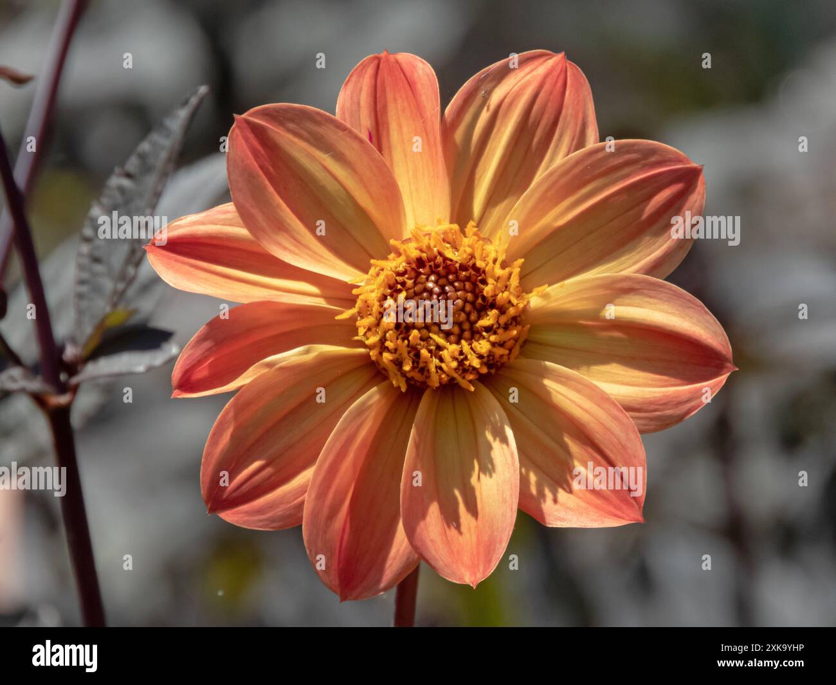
| the orange petal at (362, 498) long side | 33 mm |
| Distance (the orange petal at (362, 498), the flower center disc at (440, 309)) | 34 mm |
| width across the flower center disc at (440, 309) | 28 mm |
| gripper opening for the dahlia bloom at (456, 381) | 92 mm |
| the serrated leaf at (125, 202) long side | 48 mm |
